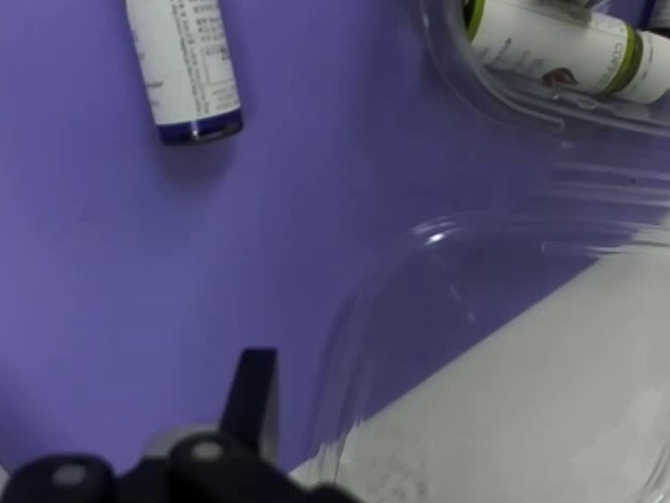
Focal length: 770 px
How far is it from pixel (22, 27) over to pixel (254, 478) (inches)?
6.2 inches
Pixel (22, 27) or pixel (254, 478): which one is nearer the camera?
pixel (254, 478)
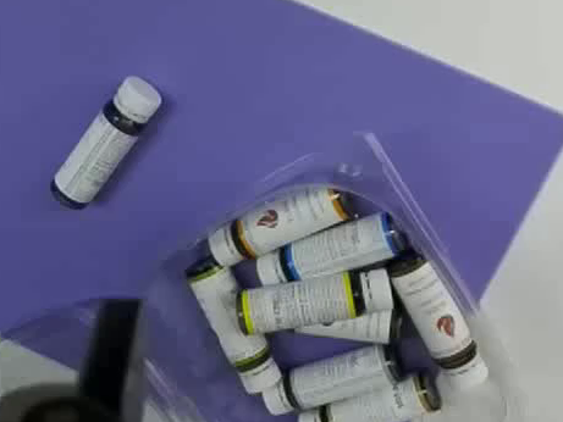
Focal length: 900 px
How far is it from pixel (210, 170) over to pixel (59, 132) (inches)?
3.5 inches
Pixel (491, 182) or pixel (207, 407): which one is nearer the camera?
pixel (491, 182)
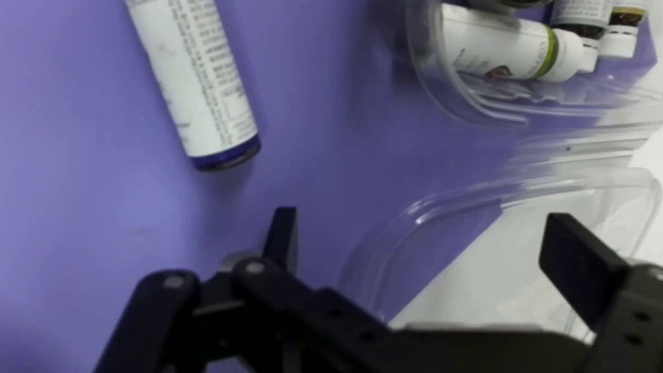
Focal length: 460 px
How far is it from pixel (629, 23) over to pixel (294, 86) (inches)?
6.5 inches
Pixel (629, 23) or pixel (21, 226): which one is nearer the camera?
pixel (21, 226)
